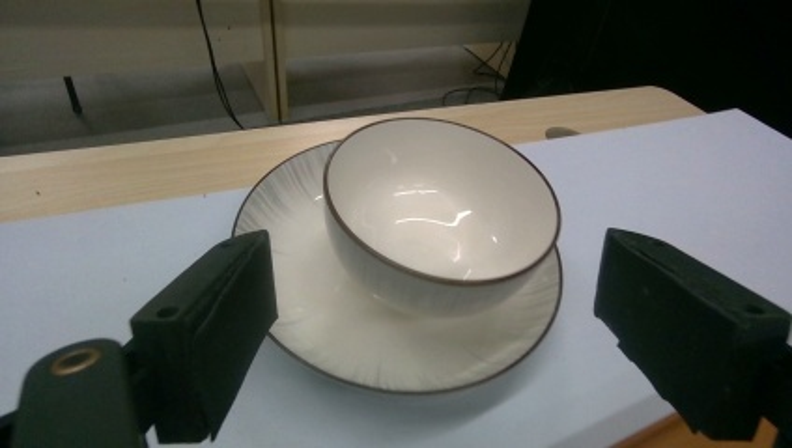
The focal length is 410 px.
What distance separates the white plate at pixel x=374, y=344 from the white bowl at pixel x=439, y=208? [inches]
Answer:
3.4
Estimate how far from the lens the white bowl at pixel x=439, y=208 is. [inches]
Answer:
9.4
Is the breadth of the white bowl at pixel x=439, y=208 smaller than 2 in? Write 1 for yes and 0 for no.
Answer:
0
Guess how far the white plate at pixel x=374, y=344 is from the lens. [inches]
Answer:
8.1
